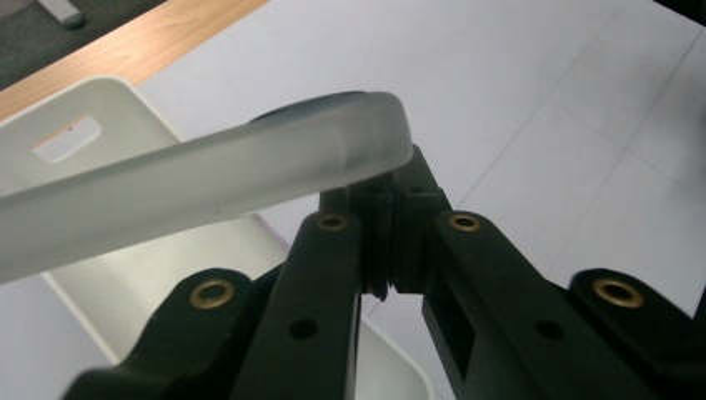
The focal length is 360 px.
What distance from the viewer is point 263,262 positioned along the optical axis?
0.910 ft

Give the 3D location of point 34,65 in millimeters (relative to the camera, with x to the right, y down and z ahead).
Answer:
(-1009, -425, 1135)

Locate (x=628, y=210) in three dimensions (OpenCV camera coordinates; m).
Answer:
(0.255, 0.010, 0.332)

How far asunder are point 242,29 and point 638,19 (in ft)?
1.579

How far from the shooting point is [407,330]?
0.888 feet

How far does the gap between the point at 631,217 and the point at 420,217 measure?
34.0 centimetres

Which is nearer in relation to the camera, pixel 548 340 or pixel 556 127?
pixel 548 340

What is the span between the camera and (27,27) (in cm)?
119.6

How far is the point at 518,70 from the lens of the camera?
392 millimetres

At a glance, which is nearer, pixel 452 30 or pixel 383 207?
pixel 383 207

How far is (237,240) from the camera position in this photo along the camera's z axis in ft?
0.928

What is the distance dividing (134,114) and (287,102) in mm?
138

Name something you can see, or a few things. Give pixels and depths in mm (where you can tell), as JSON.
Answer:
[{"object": "bin", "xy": [92, 142], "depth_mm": 249}, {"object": "strip", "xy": [208, 187]}]

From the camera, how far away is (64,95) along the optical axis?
216 millimetres

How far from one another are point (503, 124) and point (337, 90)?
6.66 inches

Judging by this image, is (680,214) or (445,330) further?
(680,214)

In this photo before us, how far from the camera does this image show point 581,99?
384mm

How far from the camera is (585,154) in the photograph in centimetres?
35.4
